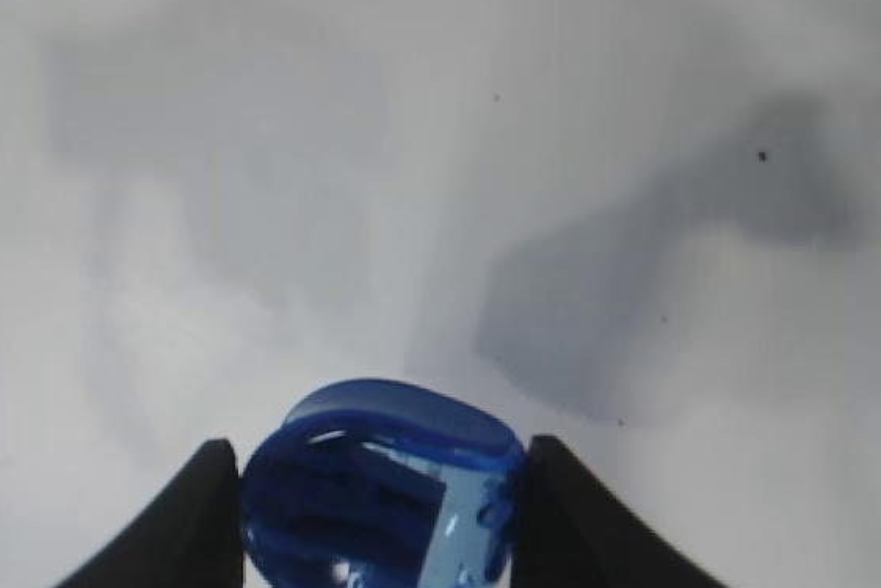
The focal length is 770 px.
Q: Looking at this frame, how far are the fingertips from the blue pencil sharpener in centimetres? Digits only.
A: 1.4
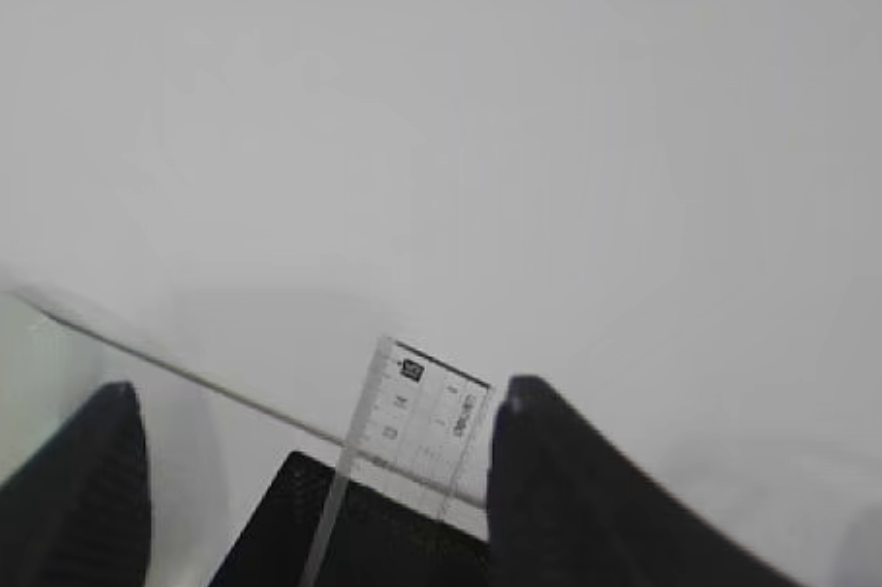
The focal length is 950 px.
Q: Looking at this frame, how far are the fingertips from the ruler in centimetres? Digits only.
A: 11.1
